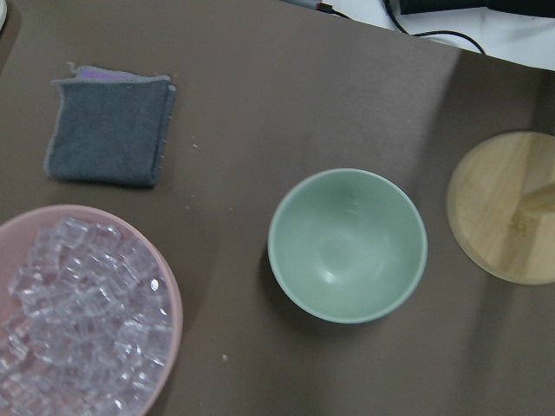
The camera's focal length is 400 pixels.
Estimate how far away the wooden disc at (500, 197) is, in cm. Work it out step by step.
True size ~ 14.1 cm
Endpoints: (500, 134), (500, 278)
Apparent size = 278 - 134 = 144 px
Depth = focal length * true size / apparent size = 400 * 14.1 / 144 = 39.2 cm
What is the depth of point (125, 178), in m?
0.422
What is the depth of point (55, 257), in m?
0.363
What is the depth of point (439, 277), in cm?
38.8
